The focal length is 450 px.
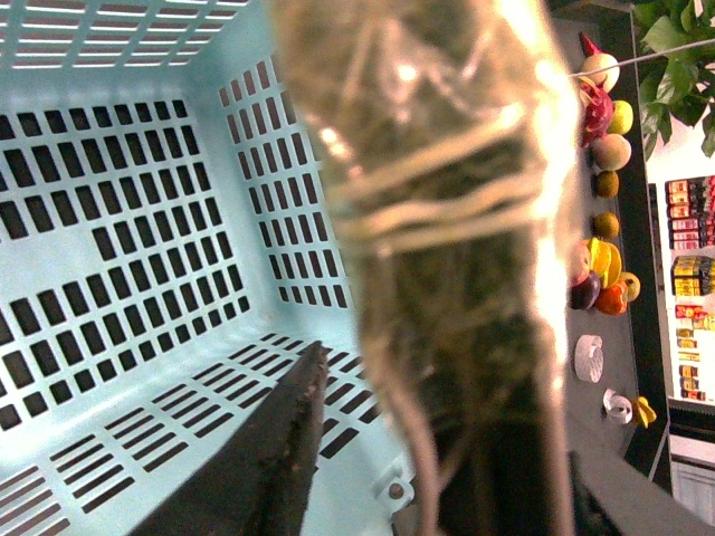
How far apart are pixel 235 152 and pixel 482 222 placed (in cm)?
31.7

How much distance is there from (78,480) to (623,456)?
1446 millimetres

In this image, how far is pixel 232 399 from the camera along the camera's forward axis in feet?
0.955

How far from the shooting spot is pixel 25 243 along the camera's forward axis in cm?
26.4

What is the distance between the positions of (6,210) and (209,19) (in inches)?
6.45

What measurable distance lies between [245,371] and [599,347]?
0.973 m

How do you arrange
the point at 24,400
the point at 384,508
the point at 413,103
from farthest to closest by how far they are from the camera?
the point at 24,400, the point at 384,508, the point at 413,103

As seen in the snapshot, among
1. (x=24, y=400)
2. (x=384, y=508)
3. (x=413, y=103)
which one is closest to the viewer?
(x=413, y=103)

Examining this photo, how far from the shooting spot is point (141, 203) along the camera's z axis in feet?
1.027

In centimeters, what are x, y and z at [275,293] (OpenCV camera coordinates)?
(-7.0, 1.7, 38.2)

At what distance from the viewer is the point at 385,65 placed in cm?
6.9

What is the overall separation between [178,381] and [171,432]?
2.45 inches

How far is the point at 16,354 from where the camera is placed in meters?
0.262

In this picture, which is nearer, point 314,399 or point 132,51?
point 314,399

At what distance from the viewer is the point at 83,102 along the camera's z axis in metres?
0.285

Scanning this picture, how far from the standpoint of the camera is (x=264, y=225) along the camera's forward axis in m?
0.362

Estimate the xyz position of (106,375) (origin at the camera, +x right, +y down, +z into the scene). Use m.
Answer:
(-0.169, 0.069, 0.298)

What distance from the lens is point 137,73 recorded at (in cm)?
30.1

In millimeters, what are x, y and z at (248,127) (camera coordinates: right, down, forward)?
(-82, -109, 333)

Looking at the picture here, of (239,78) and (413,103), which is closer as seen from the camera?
(413,103)

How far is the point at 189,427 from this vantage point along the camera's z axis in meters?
0.270

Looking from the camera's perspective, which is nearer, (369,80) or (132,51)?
(369,80)

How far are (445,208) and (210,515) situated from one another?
0.056m
